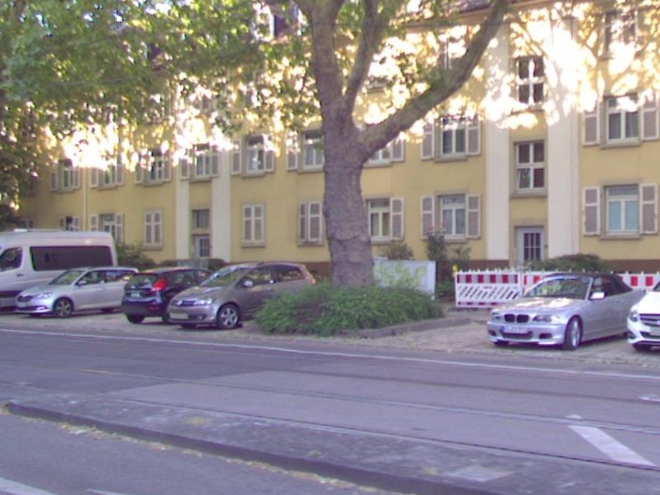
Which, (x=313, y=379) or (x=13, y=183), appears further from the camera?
(x=13, y=183)

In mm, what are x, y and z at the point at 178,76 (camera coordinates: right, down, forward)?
(-5596, -6221, 36053)

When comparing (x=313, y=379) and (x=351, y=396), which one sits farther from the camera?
(x=313, y=379)

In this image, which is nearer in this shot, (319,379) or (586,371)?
(319,379)

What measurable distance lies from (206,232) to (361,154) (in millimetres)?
21827

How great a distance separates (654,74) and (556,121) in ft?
11.8

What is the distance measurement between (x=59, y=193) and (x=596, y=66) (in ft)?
100

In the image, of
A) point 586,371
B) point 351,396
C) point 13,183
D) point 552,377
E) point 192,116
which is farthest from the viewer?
point 13,183

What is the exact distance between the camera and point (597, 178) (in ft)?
99.7

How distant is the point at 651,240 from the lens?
29117 mm

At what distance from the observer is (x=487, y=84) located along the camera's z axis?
3308 cm

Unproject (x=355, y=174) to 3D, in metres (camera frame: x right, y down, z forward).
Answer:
(0.65, -1.67, 22.34)

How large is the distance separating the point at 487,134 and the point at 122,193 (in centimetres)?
2107

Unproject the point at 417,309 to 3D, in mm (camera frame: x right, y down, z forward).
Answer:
(2066, 1404, 21777)

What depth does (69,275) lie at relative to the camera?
29.8 metres

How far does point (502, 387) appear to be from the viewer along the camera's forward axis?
10957 millimetres

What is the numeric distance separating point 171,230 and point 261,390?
34442 mm

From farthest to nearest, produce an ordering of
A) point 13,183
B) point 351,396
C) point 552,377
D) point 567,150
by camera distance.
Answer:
point 13,183 > point 567,150 > point 552,377 > point 351,396

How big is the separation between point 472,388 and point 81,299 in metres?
20.4

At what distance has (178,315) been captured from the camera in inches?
895

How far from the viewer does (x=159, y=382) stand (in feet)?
39.2

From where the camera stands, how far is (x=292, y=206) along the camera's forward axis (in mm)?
39565

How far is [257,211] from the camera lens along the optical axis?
4089cm
